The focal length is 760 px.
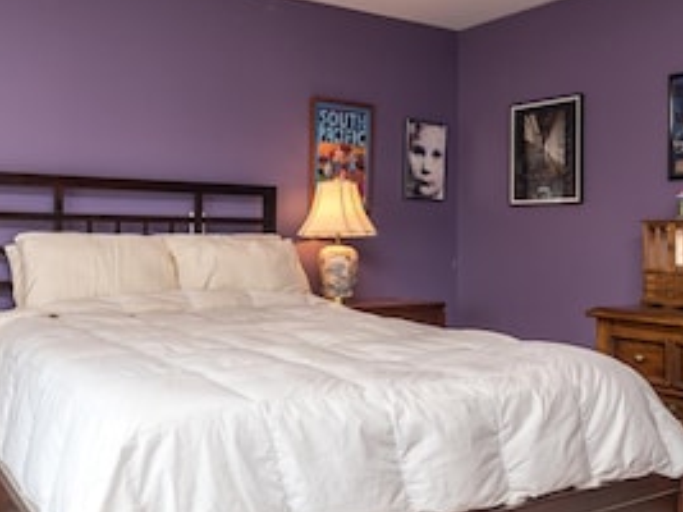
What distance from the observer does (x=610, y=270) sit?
4444mm

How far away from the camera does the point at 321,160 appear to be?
454cm

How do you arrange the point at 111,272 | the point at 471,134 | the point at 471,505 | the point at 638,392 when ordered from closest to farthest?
1. the point at 471,505
2. the point at 638,392
3. the point at 111,272
4. the point at 471,134

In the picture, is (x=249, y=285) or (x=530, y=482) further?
(x=249, y=285)

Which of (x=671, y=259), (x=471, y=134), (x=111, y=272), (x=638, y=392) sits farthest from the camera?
(x=471, y=134)

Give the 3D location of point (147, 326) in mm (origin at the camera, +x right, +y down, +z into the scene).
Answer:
(-709, 248, 2714)

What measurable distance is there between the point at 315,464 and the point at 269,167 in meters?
2.83

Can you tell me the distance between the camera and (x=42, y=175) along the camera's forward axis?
11.5 feet

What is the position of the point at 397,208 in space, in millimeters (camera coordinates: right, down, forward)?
(335, -318, 4958)

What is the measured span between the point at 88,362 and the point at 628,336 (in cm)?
262

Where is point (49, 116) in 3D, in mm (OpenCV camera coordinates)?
(-1440, -688, 3561)

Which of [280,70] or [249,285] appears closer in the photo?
[249,285]

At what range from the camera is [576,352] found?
2.31 m

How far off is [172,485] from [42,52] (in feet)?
8.88

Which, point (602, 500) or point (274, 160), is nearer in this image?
point (602, 500)

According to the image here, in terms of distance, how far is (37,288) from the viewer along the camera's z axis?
316 centimetres

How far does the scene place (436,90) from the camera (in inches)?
202

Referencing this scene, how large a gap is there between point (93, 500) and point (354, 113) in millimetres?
3555

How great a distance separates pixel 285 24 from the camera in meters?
4.38

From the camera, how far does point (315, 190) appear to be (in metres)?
4.43

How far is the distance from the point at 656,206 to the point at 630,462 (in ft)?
7.72

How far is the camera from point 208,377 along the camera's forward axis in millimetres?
1901

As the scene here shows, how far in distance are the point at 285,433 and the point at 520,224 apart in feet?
11.4
